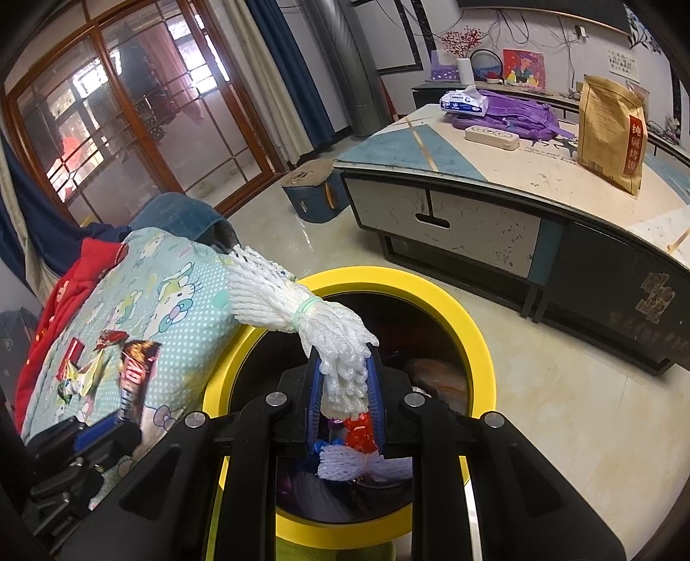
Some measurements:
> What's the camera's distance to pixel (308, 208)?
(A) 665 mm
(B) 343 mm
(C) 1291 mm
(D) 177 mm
C
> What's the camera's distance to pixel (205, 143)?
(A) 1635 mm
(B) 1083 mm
A
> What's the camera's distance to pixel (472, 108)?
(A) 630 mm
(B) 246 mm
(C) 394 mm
A
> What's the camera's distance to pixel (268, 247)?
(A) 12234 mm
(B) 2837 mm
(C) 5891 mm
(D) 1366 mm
D
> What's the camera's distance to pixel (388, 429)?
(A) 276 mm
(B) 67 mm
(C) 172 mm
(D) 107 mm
B
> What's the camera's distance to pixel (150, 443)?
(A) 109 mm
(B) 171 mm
B
